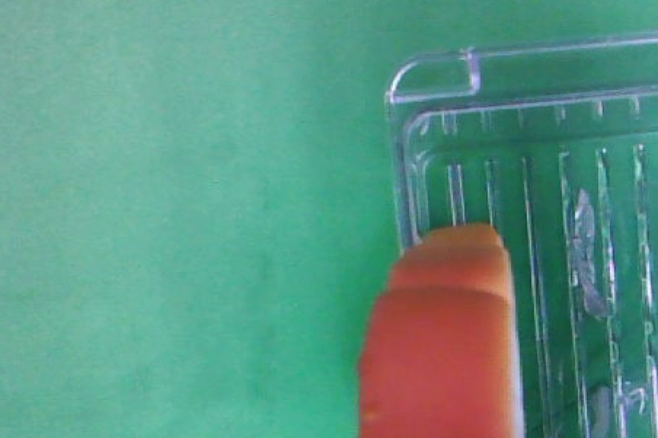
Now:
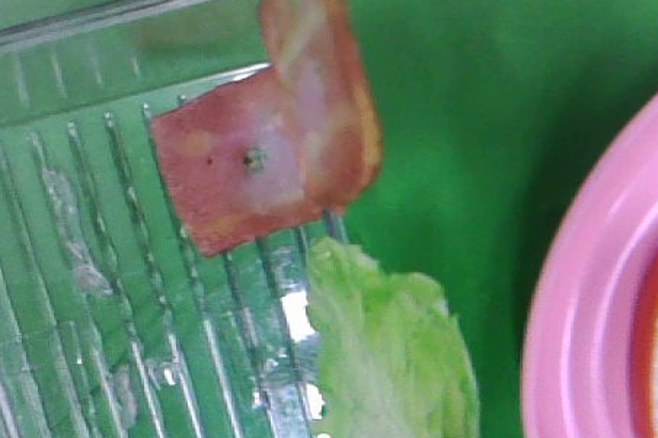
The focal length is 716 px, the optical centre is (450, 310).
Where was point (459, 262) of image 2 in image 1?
out of view
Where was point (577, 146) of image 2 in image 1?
out of view
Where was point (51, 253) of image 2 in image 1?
[558, 269]
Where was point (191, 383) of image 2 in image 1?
out of view
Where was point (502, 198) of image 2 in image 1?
out of view
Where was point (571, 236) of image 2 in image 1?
out of view
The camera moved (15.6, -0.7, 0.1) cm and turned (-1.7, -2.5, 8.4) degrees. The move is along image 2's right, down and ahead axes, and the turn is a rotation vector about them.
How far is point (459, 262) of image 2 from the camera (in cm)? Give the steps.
In image 1: out of view, so can't triangulate
Depth by eye ≈ 21.7 cm
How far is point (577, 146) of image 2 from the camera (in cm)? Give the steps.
In image 1: out of view, so can't triangulate
Depth by eye ≈ 21.4 cm
